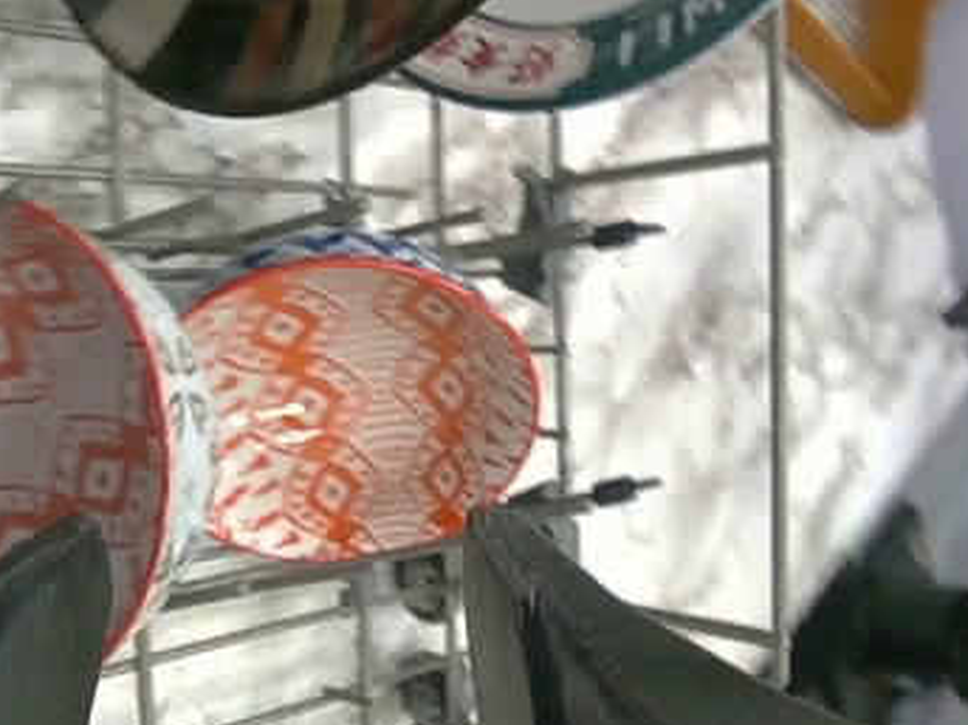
Query: How far laterally do the gripper fingers have to travel to be aligned with the bowl at pixel (373, 387)?
A: 2.0 cm right
B: 2.0 cm left
Result: A
Query: Is the bowl at pixel (373, 387) still farther away than 8 cm along the line the tool tip is pointing?
A: Yes
B: No
Result: A
